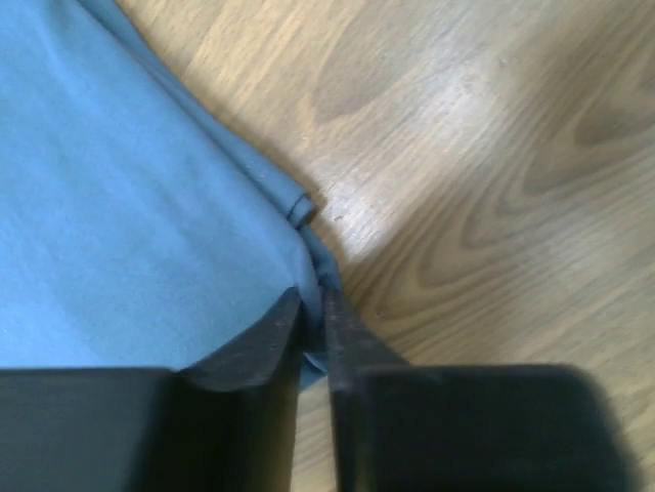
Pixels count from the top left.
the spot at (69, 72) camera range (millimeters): 151
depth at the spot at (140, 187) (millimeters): 156
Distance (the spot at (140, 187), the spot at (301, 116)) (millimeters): 69
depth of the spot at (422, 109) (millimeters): 134
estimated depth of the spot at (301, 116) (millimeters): 146
